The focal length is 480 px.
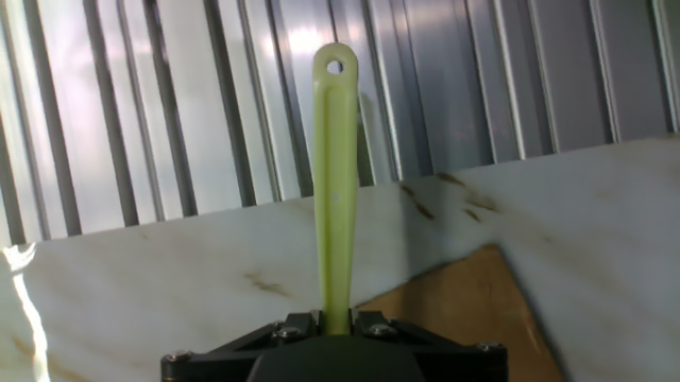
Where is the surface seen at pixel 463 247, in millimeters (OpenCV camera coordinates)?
(79, 40, 315)

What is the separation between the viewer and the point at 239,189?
12.59 inches

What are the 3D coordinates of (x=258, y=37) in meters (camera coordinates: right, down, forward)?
(-0.056, -0.098, 0.316)

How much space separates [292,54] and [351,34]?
1.59 inches

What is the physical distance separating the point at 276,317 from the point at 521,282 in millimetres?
162

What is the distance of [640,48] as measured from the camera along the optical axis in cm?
30.8

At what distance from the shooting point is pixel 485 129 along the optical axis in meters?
0.313

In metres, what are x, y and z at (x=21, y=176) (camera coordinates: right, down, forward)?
(-0.216, -0.007, 0.324)

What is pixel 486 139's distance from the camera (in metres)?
0.313

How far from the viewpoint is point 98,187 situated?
323 millimetres

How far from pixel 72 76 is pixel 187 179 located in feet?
0.335

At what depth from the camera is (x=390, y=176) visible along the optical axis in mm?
316

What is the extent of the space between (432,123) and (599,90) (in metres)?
0.108

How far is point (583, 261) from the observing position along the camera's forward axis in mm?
312

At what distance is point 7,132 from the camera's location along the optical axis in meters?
0.323

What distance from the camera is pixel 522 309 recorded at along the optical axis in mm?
310

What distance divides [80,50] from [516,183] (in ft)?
0.986

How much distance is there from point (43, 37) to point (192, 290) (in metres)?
0.196
